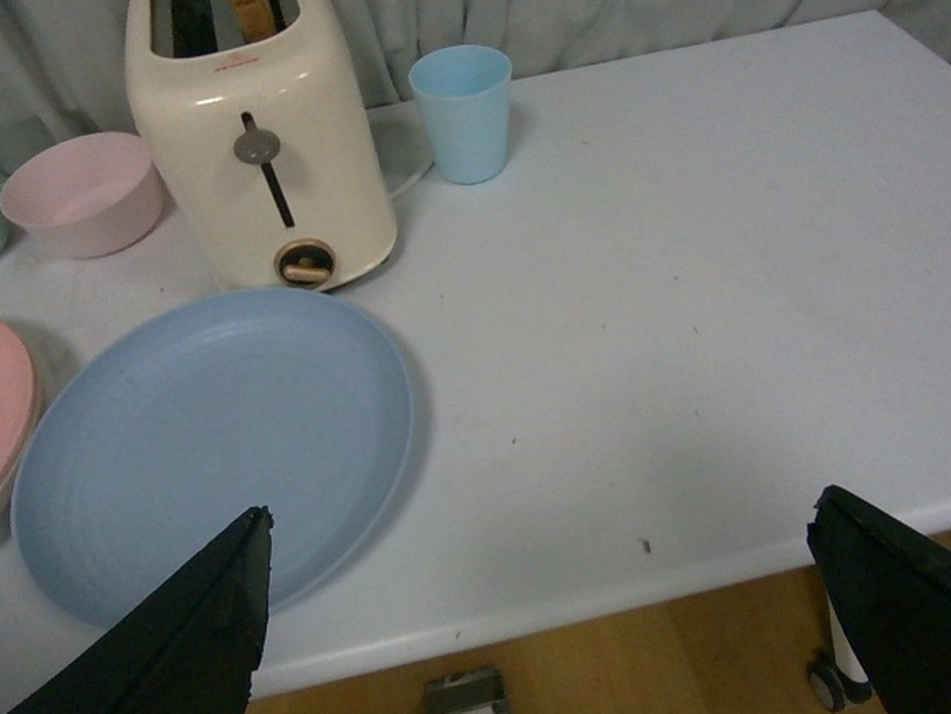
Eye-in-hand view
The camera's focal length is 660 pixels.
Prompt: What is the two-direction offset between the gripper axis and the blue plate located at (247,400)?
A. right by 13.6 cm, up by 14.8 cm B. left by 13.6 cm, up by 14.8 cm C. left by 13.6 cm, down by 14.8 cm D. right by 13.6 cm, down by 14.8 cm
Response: C

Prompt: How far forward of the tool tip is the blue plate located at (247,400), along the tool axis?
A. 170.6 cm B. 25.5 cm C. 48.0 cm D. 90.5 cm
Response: B

